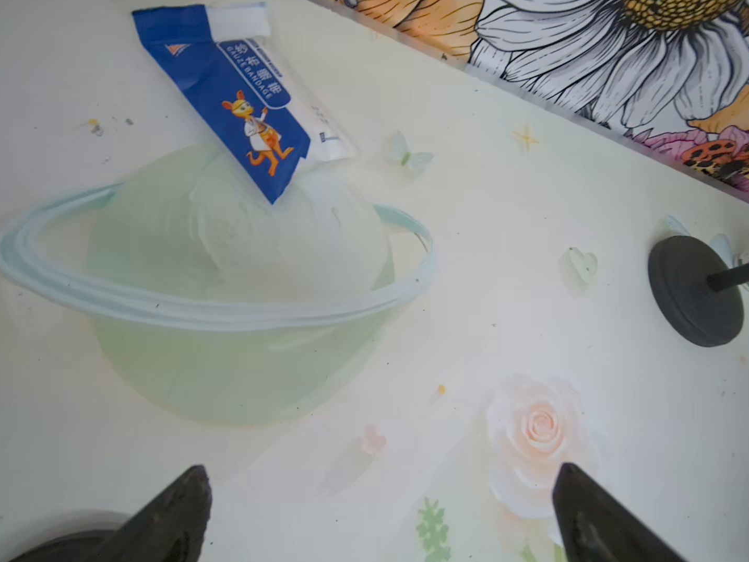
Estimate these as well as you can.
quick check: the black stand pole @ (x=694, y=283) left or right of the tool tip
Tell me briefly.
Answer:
My answer: right.
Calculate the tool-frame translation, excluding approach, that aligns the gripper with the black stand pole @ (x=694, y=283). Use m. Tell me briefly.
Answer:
Shift 0.329 m to the right and 0.077 m down.
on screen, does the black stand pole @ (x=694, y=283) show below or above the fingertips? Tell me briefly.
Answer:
In the camera image, the black stand pole @ (x=694, y=283) is above the fingertips.
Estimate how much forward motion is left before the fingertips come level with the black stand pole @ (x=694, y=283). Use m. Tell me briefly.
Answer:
The black stand pole @ (x=694, y=283) is 0.272 m ahead.
